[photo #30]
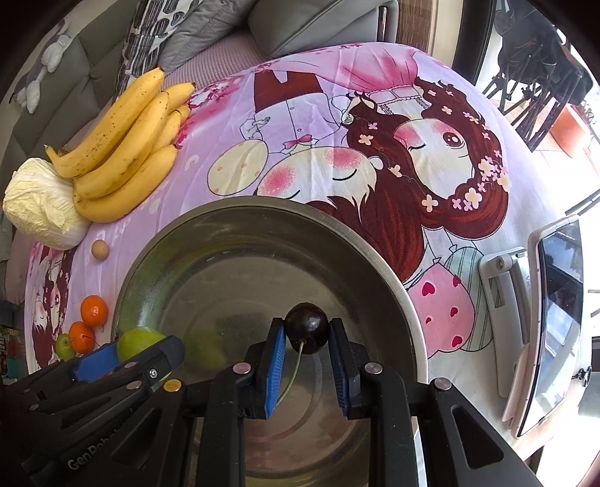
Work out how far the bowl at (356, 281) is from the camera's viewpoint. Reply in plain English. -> Looks like 132 millimetres.
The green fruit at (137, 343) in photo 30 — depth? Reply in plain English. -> Depth: 115 millimetres.
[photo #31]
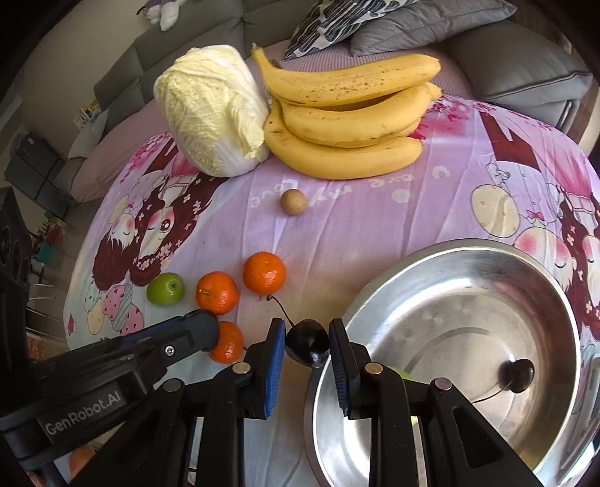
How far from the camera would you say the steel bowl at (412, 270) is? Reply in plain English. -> Around 145 millimetres.
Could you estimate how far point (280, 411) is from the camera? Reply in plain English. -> I'd estimate 157 millimetres.
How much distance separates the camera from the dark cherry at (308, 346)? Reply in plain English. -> It's roughly 119 millimetres from the lens.
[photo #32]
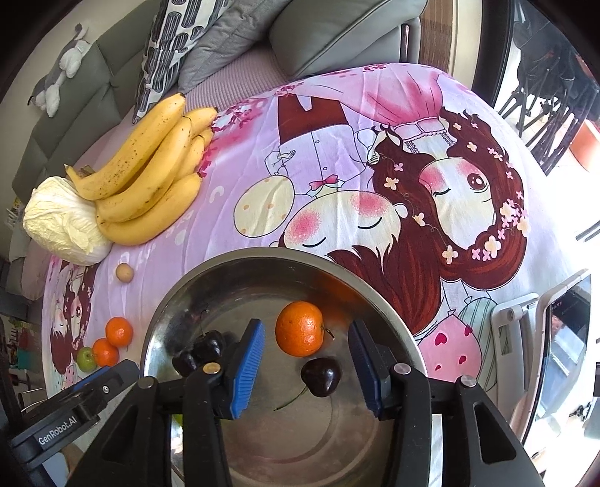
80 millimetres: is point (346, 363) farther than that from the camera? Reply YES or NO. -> YES
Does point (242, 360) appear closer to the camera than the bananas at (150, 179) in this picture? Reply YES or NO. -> YES
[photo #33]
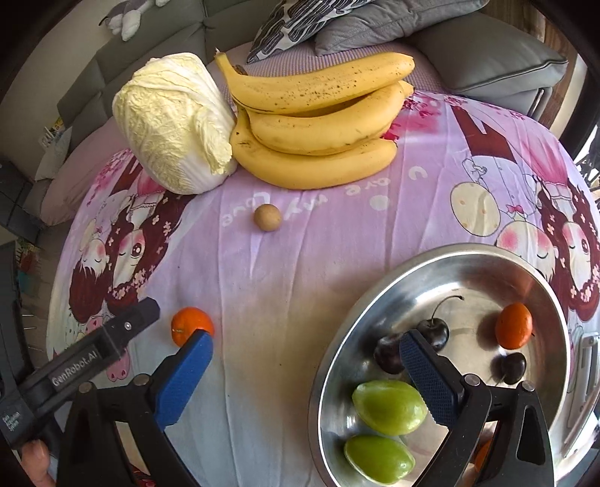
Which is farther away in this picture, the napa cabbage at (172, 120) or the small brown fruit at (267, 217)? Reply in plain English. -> The small brown fruit, I'd say.
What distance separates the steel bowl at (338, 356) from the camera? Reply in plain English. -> About 138 millimetres from the camera.
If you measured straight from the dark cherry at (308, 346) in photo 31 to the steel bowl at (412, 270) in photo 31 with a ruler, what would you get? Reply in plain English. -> Somewhere around 86 millimetres.
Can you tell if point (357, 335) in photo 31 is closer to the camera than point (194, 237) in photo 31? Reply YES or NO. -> YES
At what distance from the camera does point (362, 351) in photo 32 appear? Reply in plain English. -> Estimated at 86 millimetres.
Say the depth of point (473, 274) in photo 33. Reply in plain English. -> That's 147 millimetres.
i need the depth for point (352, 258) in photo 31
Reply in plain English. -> Approximately 187 millimetres.
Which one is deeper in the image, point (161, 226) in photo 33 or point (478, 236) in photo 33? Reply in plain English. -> Point (161, 226) in photo 33, it's more distant.
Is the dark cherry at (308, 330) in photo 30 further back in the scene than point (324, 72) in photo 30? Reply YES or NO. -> NO
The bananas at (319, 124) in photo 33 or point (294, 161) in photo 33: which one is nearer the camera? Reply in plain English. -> Looks like the bananas at (319, 124) in photo 33.
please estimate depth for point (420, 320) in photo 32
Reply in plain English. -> The camera is 143 millimetres from point (420, 320) in photo 32.
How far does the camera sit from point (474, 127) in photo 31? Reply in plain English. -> It's about 200 millimetres away.
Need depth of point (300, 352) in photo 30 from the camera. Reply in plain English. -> Somewhere near 112 millimetres.
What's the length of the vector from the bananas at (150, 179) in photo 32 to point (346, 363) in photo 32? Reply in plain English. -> Best guess: 257 millimetres.
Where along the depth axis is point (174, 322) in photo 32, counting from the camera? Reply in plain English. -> 176 millimetres.
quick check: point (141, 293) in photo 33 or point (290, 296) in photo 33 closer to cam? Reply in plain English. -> Point (290, 296) in photo 33 is in front.
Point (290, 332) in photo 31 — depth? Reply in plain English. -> Maybe 123 millimetres.
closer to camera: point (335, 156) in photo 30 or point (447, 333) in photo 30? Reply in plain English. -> Point (447, 333) in photo 30, by the look of it.
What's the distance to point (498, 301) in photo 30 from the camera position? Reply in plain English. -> About 122 millimetres.
